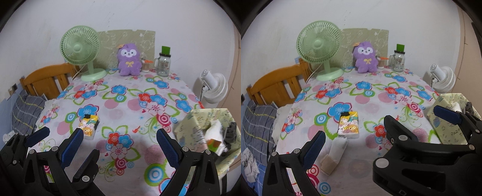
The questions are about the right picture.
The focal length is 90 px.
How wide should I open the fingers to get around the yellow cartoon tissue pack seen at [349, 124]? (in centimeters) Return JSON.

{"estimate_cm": 5.0}

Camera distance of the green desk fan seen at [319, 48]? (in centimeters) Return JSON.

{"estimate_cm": 31.8}

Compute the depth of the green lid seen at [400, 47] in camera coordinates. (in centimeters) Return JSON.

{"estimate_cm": 45.9}

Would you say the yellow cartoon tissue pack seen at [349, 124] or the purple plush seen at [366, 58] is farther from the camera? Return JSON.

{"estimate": "purple plush"}

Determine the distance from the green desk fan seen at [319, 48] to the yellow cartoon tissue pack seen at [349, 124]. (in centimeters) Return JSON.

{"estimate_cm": 34.6}

